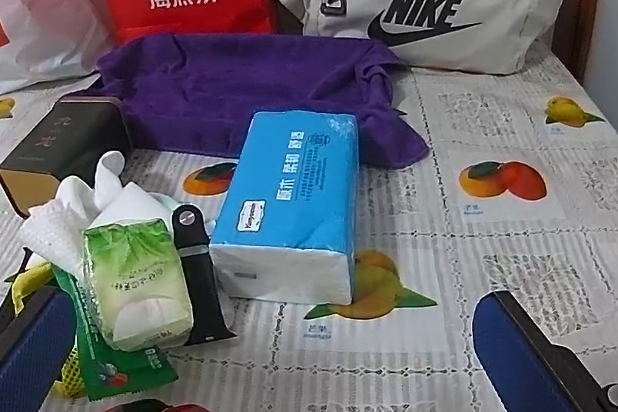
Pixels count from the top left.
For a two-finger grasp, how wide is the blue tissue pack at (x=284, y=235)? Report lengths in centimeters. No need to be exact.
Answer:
9 cm
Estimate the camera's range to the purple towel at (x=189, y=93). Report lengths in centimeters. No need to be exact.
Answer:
55 cm
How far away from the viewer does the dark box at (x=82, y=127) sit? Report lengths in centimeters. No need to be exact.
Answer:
40 cm
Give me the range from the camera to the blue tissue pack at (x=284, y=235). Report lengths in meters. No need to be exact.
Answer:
0.29 m
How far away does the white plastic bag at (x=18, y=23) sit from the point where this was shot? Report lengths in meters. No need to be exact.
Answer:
0.54 m
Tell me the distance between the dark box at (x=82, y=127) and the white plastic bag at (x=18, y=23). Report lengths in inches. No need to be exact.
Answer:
10 in
